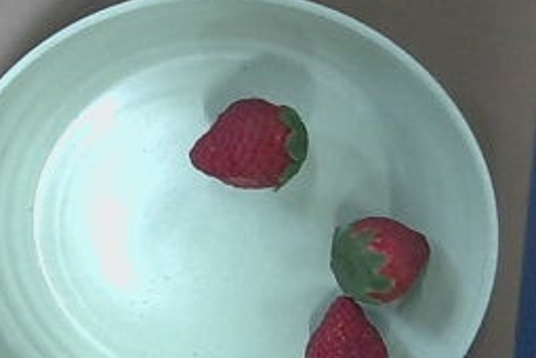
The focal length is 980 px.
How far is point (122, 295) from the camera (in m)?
0.373
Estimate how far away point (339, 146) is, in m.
0.348
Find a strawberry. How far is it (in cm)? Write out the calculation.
Pixel: (251, 148)
Edges: (214, 123), (298, 165)
Span in pixels = sqrt((298 - 214)^2 + (165 - 123)^2) = 94 px
Actual span ≈ 3.1 cm
Distance from the camera = focal length * actual span / span in pixels = 980 * 3.1 / 94 = 32.3 cm
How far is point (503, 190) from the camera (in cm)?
36.4
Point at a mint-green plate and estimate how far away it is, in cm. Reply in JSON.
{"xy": [135, 297], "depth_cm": 37.3}
